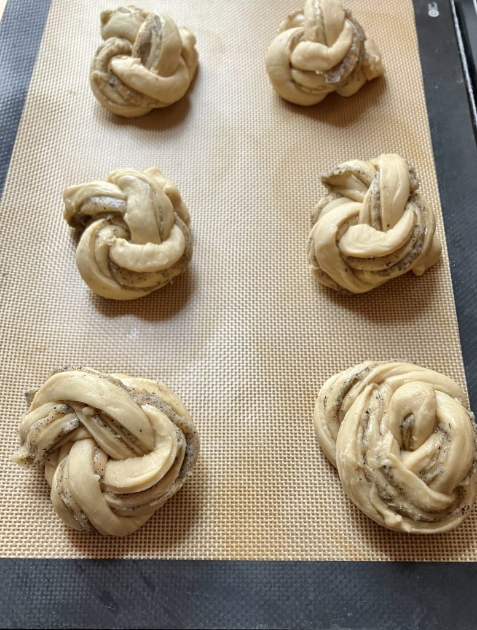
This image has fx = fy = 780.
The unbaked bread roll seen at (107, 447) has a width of 8.8cm.
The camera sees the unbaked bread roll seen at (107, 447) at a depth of 40.2cm.
